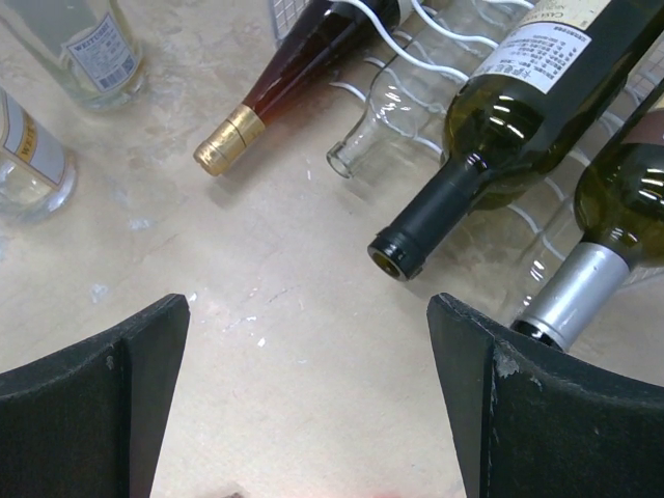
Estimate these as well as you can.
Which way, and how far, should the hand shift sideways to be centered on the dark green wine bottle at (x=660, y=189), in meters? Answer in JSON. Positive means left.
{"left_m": -0.176}
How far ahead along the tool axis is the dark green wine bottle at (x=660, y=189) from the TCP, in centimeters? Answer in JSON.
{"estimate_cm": 8.4}
